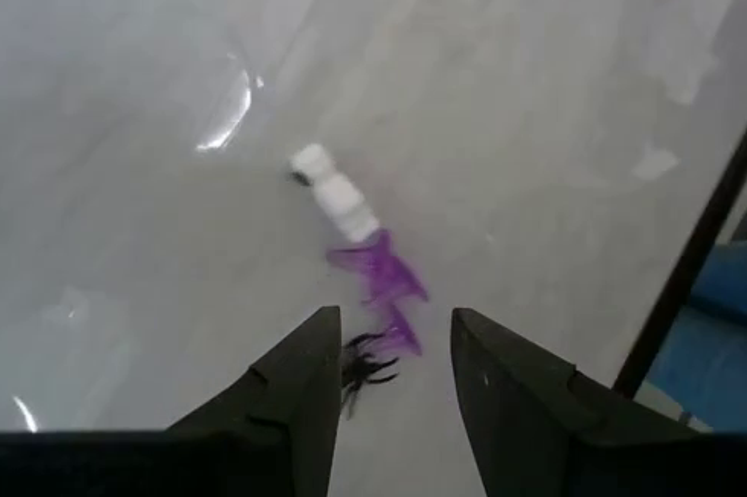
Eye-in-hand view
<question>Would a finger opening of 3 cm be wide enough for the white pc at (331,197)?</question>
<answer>yes</answer>
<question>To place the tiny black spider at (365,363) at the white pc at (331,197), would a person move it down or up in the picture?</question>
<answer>up</answer>
